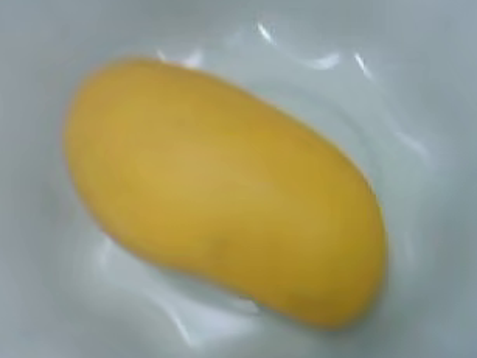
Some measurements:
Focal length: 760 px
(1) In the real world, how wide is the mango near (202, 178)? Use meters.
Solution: 0.06 meters
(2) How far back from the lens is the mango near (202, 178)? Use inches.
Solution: 9 inches
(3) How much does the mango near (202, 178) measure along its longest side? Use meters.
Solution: 0.10 meters
